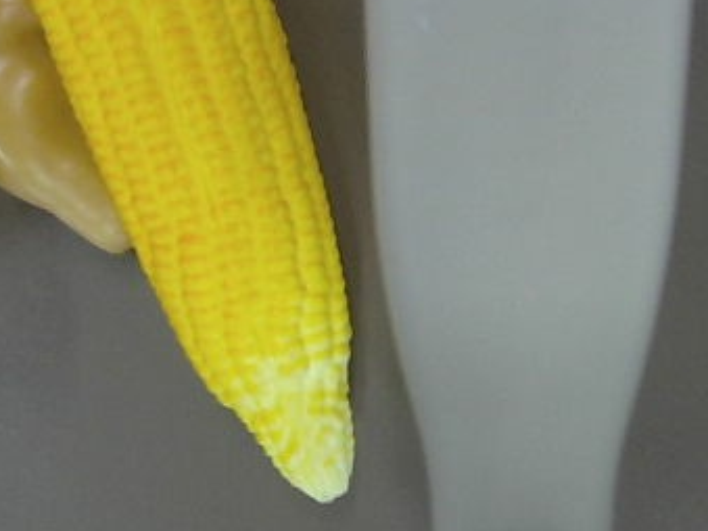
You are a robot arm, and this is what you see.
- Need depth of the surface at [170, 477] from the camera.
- about 0.288 m
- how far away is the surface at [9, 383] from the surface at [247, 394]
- about 0.113 m
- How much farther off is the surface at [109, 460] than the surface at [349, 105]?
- about 0.064 m
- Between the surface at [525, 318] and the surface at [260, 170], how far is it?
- about 0.107 m
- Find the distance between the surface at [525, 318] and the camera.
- about 0.120 m
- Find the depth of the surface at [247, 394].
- about 0.225 m
